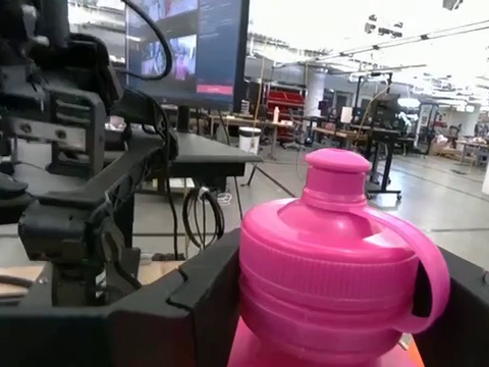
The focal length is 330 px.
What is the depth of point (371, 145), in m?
4.956
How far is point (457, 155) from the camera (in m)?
6.639
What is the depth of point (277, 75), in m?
6.133
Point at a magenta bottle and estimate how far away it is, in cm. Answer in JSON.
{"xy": [333, 254], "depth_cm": 7.1}
